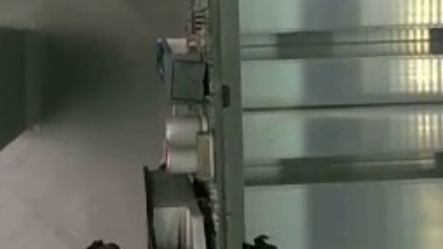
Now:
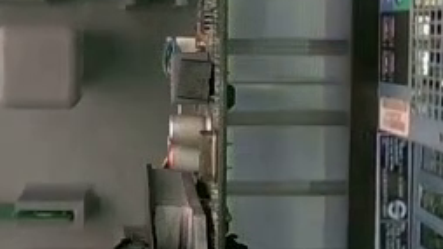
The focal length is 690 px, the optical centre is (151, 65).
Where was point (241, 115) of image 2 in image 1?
[318, 164]
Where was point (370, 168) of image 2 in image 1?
out of view
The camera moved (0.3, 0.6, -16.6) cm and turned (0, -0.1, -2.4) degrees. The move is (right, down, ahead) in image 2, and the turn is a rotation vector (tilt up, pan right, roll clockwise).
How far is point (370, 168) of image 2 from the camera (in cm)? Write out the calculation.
Same point in image 1: out of view, so can't triangulate
Depth by eye ≈ 37.0 cm
